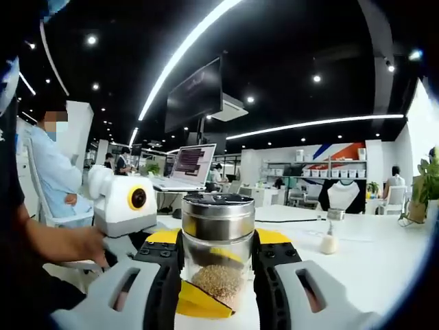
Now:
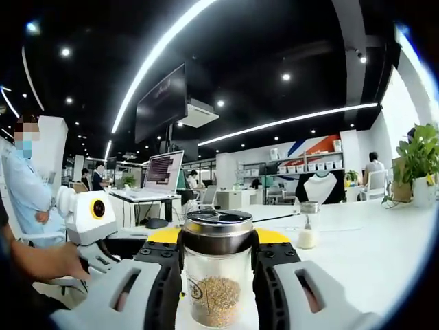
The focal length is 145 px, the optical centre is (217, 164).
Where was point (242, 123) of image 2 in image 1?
[270, 121]
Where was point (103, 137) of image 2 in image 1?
[130, 124]
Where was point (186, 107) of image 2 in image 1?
[221, 102]
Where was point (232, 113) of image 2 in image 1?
[261, 110]
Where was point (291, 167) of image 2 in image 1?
[315, 171]
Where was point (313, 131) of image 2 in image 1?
[339, 136]
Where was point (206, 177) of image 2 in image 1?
[229, 172]
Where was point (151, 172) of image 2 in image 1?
[180, 162]
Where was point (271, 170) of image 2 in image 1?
[295, 171]
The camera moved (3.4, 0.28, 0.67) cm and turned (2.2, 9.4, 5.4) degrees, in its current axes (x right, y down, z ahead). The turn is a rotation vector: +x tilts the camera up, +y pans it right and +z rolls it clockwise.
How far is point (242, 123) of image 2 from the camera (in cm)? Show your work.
In image 1: (270, 121)
Lens distortion: too large to triangulate
Estimated depth ≈ 453.5 cm
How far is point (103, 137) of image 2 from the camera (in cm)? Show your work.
In image 1: (130, 124)
Lens distortion: too large to triangulate
Estimated depth ≈ 464.2 cm
